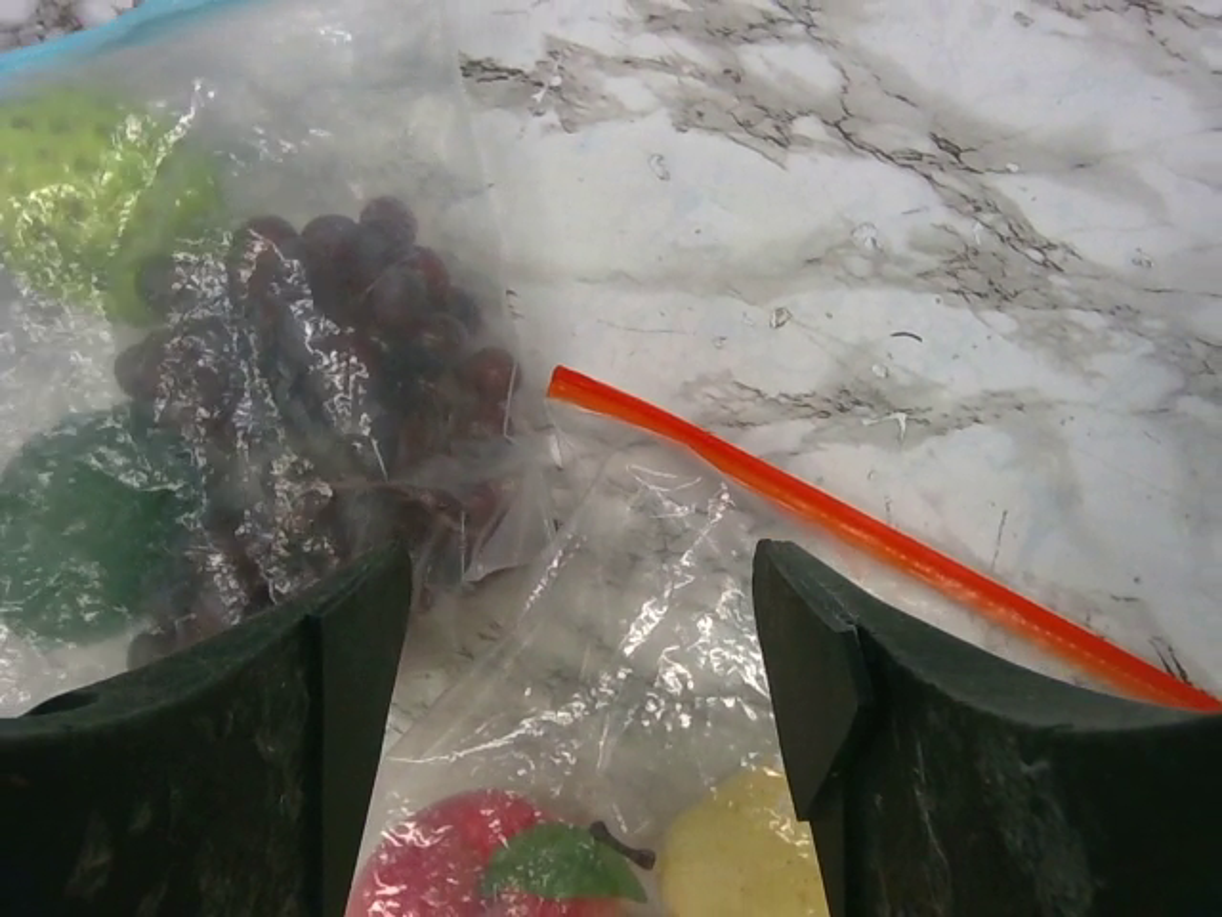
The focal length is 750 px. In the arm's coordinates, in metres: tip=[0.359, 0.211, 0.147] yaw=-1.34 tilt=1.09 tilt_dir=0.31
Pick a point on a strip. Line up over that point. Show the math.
Strip: at (957, 581)
Spot straight below the gripper: (642, 584)
Gap right in the picture ≈ 0.109 m
Gap up in the picture ≈ -0.001 m
Picture right, in the arm's axes = (cos(yaw), sin(yaw)) = (cos(-1.34), sin(-1.34)) = (0.229, -0.973)
Picture up, in the arm's axes = (-sin(yaw), cos(yaw)) = (0.973, 0.229)
Move = gap right * picture right + gap up * picture up = 0.109 * (0.229, -0.973) + (-0.001) * (0.973, 0.229) = (0.024, -0.106) m
Target = tip + move = (0.359, 0.211) + (0.024, -0.106) = (0.383, 0.105) m
Distance to move = sqrt(0.024^2 + (-0.106)^2) = 0.109 m
Already lined up (within 0.02 m)? 0.109 >= 0.02, so no
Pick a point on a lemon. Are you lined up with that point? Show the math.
Lemon: at (736, 858)
Spot straight below the gripper: (642, 584)
Gap right in the picture ≈ 0.030 m
Gap up in the picture ≈ -0.077 m
Picture right, in the arm's axes = (cos(yaw), sin(yaw)) = (cos(-1.34), sin(-1.34)) = (0.229, -0.973)
Picture up, in the arm's axes = (-sin(yaw), cos(yaw)) = (0.973, 0.229)
Move = gap right * picture right + gap up * picture up = 0.030 * (0.229, -0.973) + (-0.077) * (0.973, 0.229) = (-0.068, -0.047) m
Target = tip + move = (0.359, 0.211) + (-0.068, -0.047) = (0.291, 0.164) m
Distance to move = sqrt((-0.068)^2 + (-0.047)^2) = 0.083 m
Lined up (within 0.02 m)? 0.083 >= 0.02, so no
